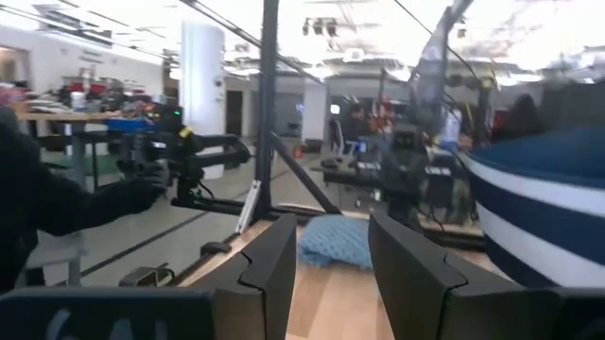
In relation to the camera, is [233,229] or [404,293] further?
[233,229]

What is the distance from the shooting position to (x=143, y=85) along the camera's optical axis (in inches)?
193.62

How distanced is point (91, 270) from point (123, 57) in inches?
153.91

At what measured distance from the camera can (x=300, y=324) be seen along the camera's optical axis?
0.434 meters

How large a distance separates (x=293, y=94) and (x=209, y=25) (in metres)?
1.443

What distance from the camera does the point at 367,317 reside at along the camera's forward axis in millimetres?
457

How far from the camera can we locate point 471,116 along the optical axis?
4.895ft

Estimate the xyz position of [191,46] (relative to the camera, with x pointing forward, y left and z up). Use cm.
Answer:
(392.0, 143.7, 160.3)

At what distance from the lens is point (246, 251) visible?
7.4cm

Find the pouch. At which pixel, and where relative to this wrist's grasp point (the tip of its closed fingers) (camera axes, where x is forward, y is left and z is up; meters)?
[338, 241], offset (0.502, -0.060, -0.120)

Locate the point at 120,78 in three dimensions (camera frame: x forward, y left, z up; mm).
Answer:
(4775, 2868, 1455)

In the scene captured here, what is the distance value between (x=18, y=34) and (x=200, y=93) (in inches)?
95.78

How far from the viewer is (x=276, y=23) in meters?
0.767

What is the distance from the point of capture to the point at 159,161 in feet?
2.655

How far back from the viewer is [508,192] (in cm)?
48.3

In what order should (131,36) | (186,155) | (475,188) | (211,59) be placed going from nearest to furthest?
(475,188) < (186,155) < (211,59) < (131,36)

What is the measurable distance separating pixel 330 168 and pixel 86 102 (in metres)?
3.395

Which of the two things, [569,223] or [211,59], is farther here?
[211,59]
